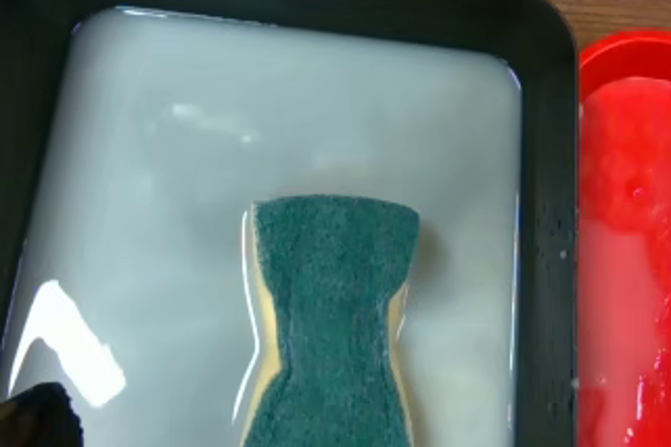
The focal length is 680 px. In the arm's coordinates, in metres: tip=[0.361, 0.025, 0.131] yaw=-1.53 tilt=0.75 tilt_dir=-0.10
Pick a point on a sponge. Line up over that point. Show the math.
Sponge: at (327, 441)
Where the gripper would land: (366, 397)
Gap right in the picture ≈ -0.011 m
Gap up in the picture ≈ -0.013 m
Picture right, in the arm's axes = (cos(yaw), sin(yaw)) = (cos(-1.53), sin(-1.53)) = (0.041, -0.999)
Picture up, in the arm's axes = (-sin(yaw), cos(yaw)) = (0.999, 0.041)
Move = gap right * picture right + gap up * picture up = -0.011 * (0.041, -0.999) + (-0.013) * (0.999, 0.041) = (-0.013, 0.010) m
Target = tip + move = (0.361, 0.025) + (-0.013, 0.010) = (0.348, 0.035) m
Length of the move = sqrt((-0.013)^2 + 0.010^2) = 0.016 m
Lined up already (within 0.02 m)? 0.016 < 0.02, so yes
